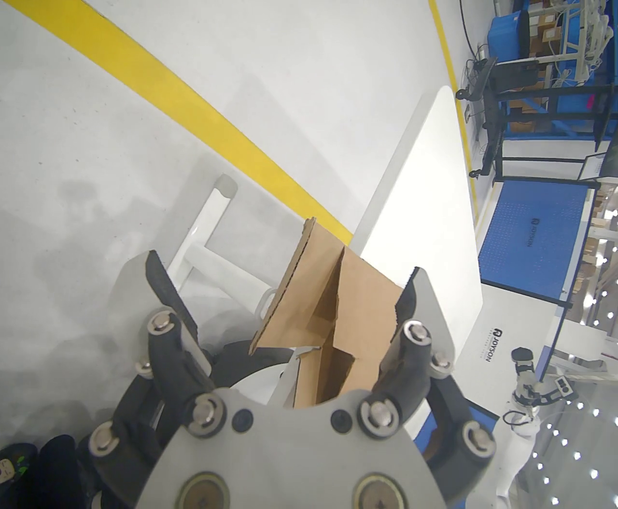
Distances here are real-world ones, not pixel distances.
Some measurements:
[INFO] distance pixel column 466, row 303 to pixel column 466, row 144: 217.1 cm
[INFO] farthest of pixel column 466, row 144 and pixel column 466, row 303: pixel column 466, row 144
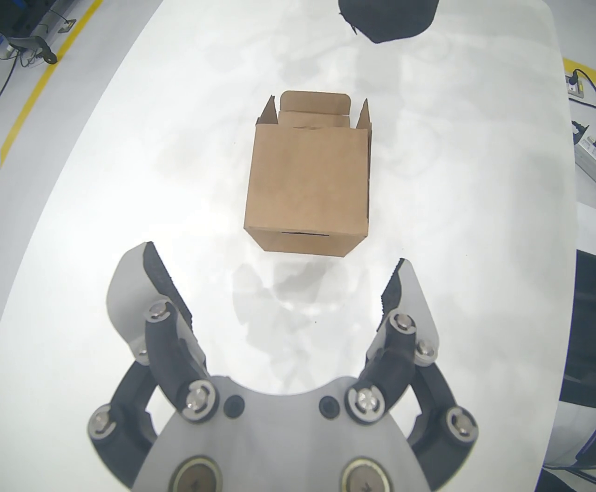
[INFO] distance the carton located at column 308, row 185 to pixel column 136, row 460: 14.9 cm
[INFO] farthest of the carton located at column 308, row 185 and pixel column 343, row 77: pixel column 343, row 77
